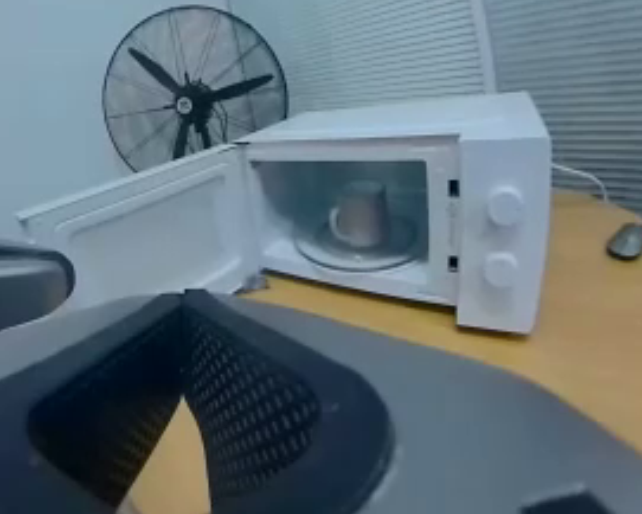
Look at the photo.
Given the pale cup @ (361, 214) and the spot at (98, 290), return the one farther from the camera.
The pale cup @ (361, 214) is deeper.
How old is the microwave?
I can't tell the microwave's age from this photo.
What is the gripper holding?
Nothing
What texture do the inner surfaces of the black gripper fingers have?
A grid of small raised bumps
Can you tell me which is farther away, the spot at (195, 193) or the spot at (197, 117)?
Probably the spot at (197, 117).
